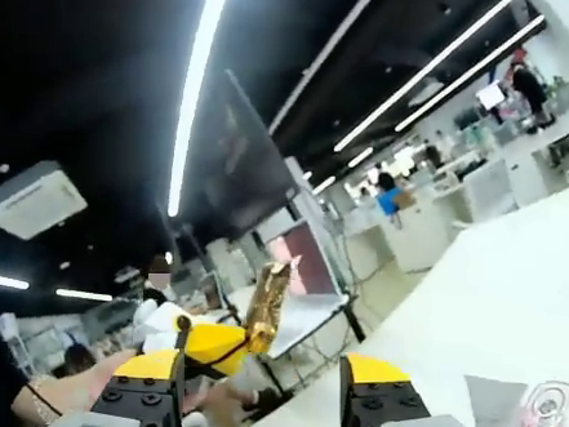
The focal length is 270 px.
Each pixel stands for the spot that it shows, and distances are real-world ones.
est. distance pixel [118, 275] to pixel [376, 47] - 20.3ft
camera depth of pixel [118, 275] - 15.8ft
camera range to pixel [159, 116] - 8.3ft
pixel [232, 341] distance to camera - 0.6ft
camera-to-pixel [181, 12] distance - 5.2ft
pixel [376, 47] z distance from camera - 10.2ft
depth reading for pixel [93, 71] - 5.1ft
